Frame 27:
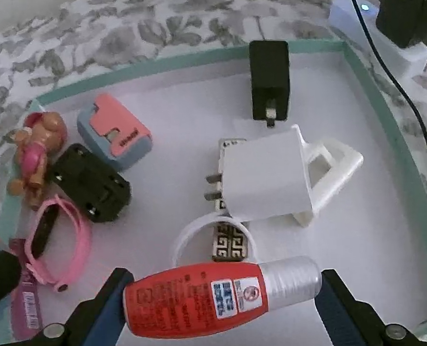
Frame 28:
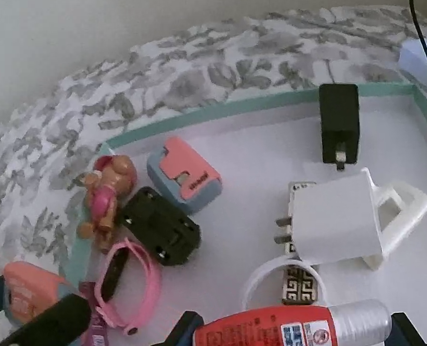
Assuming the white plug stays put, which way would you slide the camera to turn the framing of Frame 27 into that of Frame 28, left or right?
left

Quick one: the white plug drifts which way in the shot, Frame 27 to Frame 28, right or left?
right

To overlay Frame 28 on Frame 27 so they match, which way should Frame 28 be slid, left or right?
left

